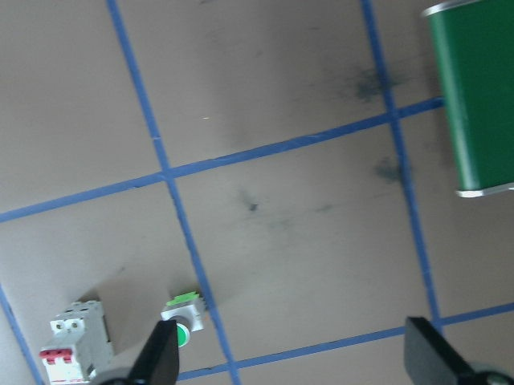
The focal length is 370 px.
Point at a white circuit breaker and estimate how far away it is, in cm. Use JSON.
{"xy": [77, 353], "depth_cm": 37.2}
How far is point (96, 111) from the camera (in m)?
0.39
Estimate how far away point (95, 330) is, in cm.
41.1
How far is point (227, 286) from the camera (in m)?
0.42
